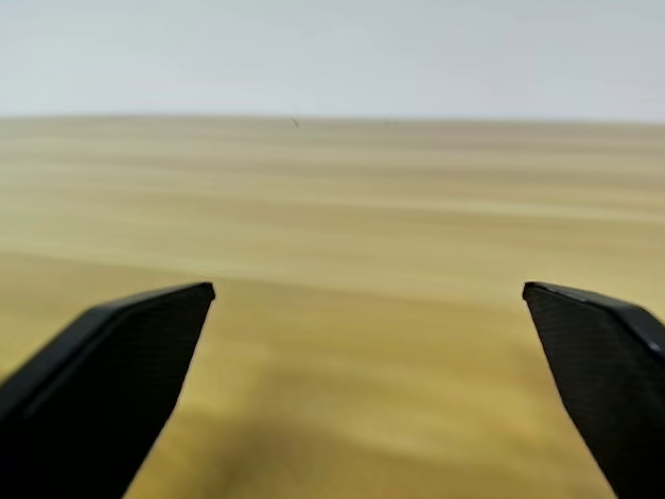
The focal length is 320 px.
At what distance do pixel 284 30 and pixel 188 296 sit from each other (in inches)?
19.65

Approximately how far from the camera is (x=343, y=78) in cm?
48.2

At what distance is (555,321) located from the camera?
0.082 metres

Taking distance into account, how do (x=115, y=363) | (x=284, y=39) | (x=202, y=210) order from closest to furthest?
1. (x=115, y=363)
2. (x=202, y=210)
3. (x=284, y=39)

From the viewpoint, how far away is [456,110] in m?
0.468

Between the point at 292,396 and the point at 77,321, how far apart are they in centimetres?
7.5

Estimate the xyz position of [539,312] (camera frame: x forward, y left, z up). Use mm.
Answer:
(89, -58, -18)

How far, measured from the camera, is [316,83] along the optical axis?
494 millimetres

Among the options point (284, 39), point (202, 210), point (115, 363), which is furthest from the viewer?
point (284, 39)

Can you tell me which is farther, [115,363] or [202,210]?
[202,210]

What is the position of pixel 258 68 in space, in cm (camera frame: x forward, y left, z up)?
(50.4, 11.2, 27.3)

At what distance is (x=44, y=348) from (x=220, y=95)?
56.8cm

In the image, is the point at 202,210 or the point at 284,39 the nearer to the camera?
the point at 202,210

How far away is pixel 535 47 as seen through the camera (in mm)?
414

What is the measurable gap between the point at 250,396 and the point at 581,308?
103 millimetres

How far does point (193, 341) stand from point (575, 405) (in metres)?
0.096

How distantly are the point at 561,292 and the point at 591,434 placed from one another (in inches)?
1.27

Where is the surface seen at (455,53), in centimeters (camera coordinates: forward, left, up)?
(43.7, -16.3, 25.8)

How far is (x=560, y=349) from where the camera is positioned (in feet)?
0.259

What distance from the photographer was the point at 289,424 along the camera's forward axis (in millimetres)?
106

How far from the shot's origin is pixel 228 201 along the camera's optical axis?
0.278 meters

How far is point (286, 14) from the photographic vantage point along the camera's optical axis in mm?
457
